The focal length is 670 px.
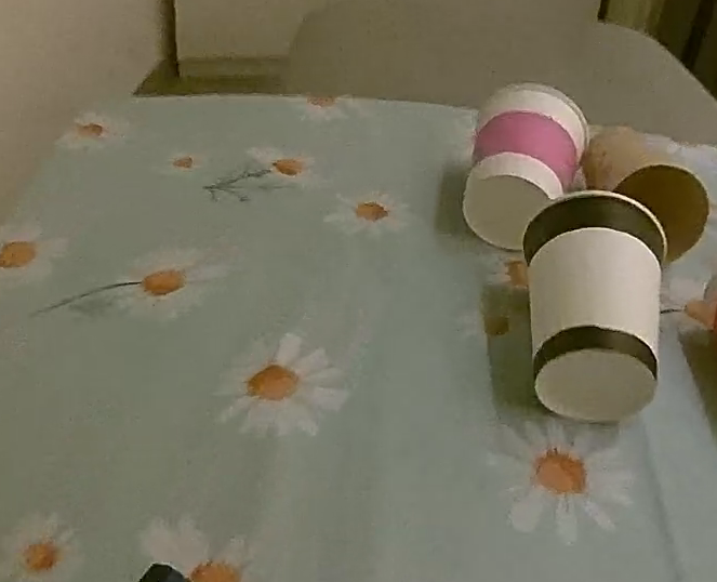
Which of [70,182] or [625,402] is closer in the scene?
[625,402]

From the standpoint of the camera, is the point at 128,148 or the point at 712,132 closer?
the point at 128,148

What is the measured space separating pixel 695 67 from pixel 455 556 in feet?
3.819

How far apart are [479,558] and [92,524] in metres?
0.155

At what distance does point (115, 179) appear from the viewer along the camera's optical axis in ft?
1.432

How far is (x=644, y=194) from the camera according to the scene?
372 mm

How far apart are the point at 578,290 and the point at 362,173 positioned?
20.7 cm

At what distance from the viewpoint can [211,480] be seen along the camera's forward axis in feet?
0.854

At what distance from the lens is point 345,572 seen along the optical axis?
9.11 inches

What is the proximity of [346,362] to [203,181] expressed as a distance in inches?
7.43

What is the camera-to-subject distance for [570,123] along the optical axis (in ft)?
1.287

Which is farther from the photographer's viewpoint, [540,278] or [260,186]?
[260,186]

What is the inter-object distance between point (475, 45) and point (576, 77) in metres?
0.130

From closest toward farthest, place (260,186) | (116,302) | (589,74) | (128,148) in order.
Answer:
(116,302)
(260,186)
(128,148)
(589,74)

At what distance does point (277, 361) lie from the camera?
0.311 m

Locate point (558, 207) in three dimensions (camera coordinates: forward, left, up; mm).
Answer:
(311, -95, 42)

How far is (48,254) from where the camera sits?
0.372 meters

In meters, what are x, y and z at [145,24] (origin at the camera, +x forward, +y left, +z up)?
(1.419, 0.508, 0.625)

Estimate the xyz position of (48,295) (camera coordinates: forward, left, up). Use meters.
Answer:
(0.345, 0.174, 0.002)

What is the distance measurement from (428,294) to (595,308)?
0.345ft

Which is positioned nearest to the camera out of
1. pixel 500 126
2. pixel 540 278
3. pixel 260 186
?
pixel 540 278

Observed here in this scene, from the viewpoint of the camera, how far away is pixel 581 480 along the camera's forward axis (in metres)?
0.264

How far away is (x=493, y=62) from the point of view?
731 mm
